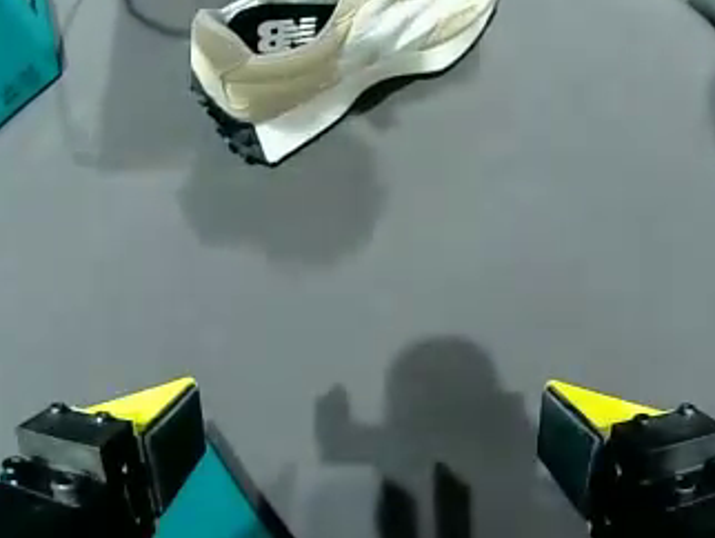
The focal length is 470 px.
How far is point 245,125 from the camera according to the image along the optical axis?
315mm

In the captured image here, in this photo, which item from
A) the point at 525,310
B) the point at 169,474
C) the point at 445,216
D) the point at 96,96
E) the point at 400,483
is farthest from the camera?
the point at 96,96

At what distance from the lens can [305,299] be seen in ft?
1.025

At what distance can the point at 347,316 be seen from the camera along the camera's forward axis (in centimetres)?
30.6

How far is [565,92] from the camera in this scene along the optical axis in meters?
0.341

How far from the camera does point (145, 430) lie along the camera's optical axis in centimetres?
7.8

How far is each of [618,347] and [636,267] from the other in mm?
61

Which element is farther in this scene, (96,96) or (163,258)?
(96,96)

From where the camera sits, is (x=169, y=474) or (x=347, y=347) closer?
(x=169, y=474)

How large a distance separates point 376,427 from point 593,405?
208 millimetres

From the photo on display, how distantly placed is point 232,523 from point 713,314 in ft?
1.158

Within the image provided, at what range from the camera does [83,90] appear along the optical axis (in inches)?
15.58

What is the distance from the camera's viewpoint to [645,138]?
12.67 inches

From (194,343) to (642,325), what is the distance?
310mm

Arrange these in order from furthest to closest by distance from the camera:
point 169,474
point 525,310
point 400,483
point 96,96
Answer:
point 96,96 → point 525,310 → point 400,483 → point 169,474

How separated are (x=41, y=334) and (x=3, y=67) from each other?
0.272m

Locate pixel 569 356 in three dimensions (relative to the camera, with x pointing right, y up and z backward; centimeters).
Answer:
(13.7, -6.0, -28.3)

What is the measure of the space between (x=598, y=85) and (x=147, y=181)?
0.387 meters

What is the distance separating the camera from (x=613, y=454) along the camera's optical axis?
7.1cm

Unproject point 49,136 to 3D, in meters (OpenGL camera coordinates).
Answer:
(-0.310, 0.121, -0.383)

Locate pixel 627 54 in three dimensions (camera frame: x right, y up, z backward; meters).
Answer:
(0.247, 0.193, -0.347)

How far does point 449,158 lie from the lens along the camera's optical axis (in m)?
0.333
